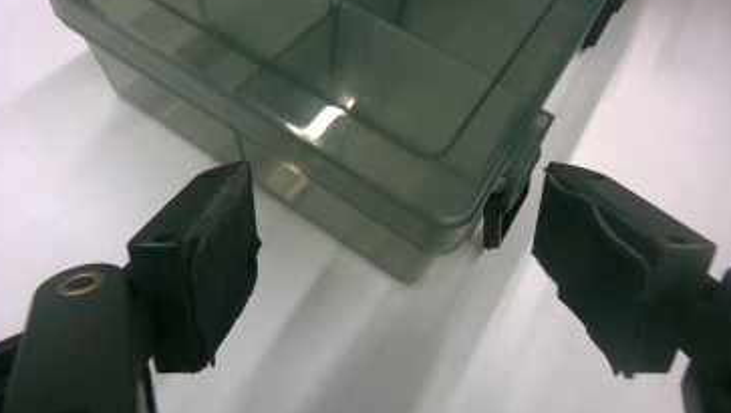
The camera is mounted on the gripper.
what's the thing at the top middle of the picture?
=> a see-through plastic organizer box
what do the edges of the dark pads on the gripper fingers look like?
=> they look rough and ragged, like they were cut unevenly.
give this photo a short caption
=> gripper reaching toward a clear divided case
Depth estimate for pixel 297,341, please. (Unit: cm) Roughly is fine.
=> 12 cm
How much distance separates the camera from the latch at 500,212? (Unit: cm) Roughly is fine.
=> 12 cm
